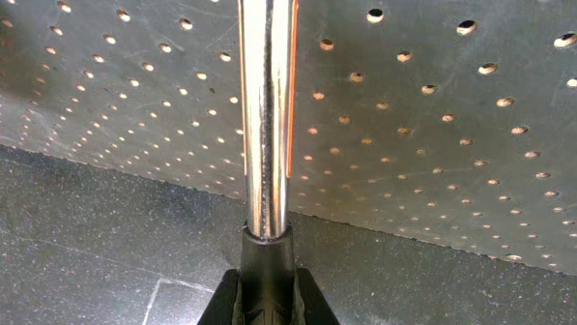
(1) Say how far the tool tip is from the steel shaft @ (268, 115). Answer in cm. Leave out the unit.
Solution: 5.3
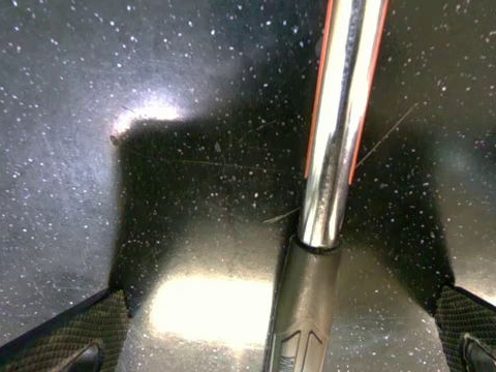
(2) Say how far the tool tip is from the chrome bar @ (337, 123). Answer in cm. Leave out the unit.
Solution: 5.3
